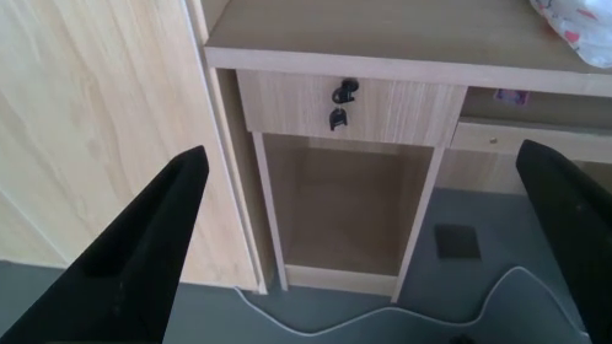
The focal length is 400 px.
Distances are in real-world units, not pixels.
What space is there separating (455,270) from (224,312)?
1.953ft

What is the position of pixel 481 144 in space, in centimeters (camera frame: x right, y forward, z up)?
(24.9, 55.6, 3.8)

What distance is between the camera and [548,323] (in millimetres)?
930

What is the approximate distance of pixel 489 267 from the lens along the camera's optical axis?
1022mm

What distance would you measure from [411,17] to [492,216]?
783 mm

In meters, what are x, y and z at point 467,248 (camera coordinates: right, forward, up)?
(0.436, 1.055, -0.209)

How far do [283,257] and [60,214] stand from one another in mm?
449

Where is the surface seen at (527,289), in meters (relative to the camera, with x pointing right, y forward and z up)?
(0.563, 0.983, -0.299)

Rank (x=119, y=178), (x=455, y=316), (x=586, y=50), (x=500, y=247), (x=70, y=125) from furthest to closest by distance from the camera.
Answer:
(x=500, y=247)
(x=455, y=316)
(x=119, y=178)
(x=70, y=125)
(x=586, y=50)

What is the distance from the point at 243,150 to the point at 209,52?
207 mm

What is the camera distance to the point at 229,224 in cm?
74.9

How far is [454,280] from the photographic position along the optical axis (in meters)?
1.00

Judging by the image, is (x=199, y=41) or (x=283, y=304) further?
(x=283, y=304)

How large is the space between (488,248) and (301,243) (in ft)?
1.68

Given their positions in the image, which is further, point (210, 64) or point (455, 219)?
point (455, 219)

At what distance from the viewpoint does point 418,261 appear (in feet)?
3.42

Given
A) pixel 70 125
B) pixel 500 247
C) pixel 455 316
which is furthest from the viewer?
pixel 500 247

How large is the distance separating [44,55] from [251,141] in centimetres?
30.6

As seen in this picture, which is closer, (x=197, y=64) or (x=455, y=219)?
(x=197, y=64)

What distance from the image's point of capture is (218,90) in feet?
1.76

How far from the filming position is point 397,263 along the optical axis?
3.010 feet

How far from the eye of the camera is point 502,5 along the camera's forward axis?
0.54 m

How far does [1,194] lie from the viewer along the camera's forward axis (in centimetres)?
76.0
